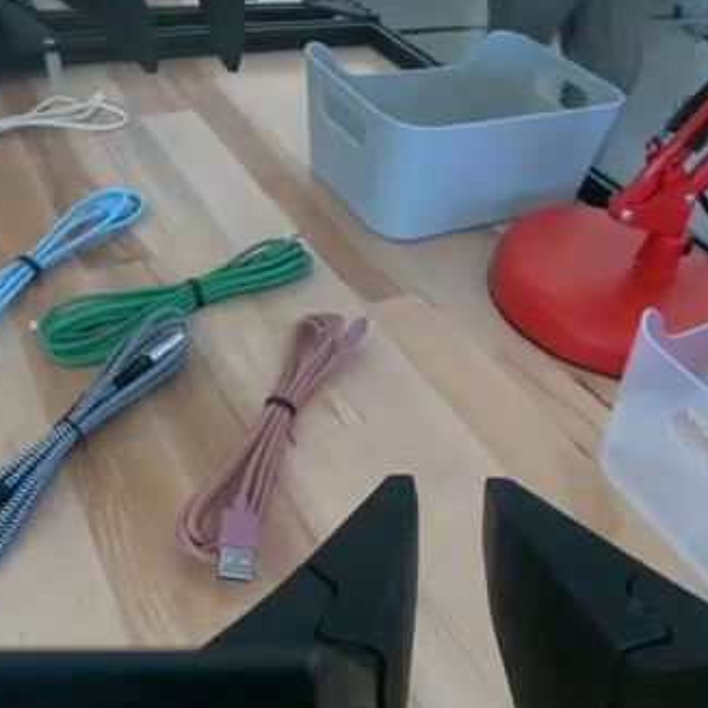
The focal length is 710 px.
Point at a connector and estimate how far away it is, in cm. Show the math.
Position in the image: (237, 520)
Edge pixels: (233, 578), (241, 500)
Apparent size = sqrt((241 - 233)^2 + (578 - 500)^2) = 78 px
Physical size: about 3.1 cm
Depth = focal length * physical size / apparent size = 710 * 3.1 / 78 = 28.2 cm
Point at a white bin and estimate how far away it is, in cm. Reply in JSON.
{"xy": [453, 146], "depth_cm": 41.4}
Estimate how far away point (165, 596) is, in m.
0.262
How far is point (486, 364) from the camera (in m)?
0.387
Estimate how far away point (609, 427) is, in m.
0.329
